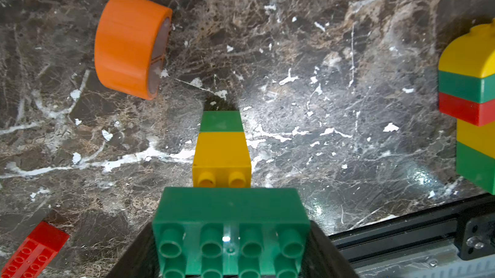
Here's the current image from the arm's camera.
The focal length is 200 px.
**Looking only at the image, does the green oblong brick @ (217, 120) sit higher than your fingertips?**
Yes.

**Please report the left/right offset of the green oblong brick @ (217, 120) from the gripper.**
Seen from the wrist camera, the green oblong brick @ (217, 120) is offset from the fingertips by 8 mm to the left.

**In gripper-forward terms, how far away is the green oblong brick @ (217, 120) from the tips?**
In the pointing direction, the distance still to close between the jaws and the green oblong brick @ (217, 120) is 77 mm.

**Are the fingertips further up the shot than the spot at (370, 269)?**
Yes.

